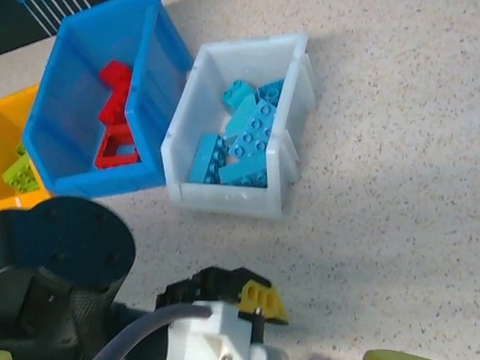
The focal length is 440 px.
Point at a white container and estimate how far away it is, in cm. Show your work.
Location: (259, 61)
Edge pixels: (217, 211), (261, 38)
Apparent size = √((261 - 217)² + (211 - 38)²) = 179 px
True size ≈ 18.4 cm
Distance from the camera = focal length · true size / apparent size = 440 · 18.4 / 179 = 45.2 cm
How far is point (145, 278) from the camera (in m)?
0.470
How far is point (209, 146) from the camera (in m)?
0.471
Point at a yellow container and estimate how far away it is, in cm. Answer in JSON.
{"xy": [7, 113], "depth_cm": 64.3}
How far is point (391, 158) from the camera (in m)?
0.410
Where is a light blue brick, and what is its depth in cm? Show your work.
Location: (239, 91)
Edge pixels: (224, 104), (249, 84)
Apparent size = √((249 - 224)² + (104 - 84)²) = 32 px
True size ≈ 3.5 cm
Distance from the camera = focal length · true size / apparent size = 440 · 3.5 / 32 = 48.1 cm
